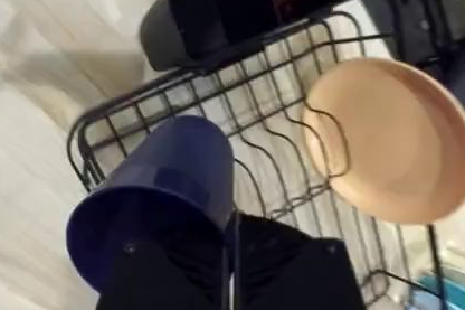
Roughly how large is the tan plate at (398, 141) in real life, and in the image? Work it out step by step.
Physical size ≈ 17.3 cm
Edge pixels: (337, 65), (446, 215)
Size in the image = √((446 - 337)² + (215 - 65)²) = 185 px
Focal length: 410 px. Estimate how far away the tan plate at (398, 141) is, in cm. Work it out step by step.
Distance = focal length × physical size / size in the image = 410 × 17.3 / 185 = 38.3 cm
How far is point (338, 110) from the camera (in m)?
0.421
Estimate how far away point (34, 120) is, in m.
0.342
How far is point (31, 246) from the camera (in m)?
0.365
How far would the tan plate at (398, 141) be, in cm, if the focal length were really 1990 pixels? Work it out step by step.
Distance = focal length × physical size / size in the image = 1990 × 17.3 / 185 = 186.1 cm
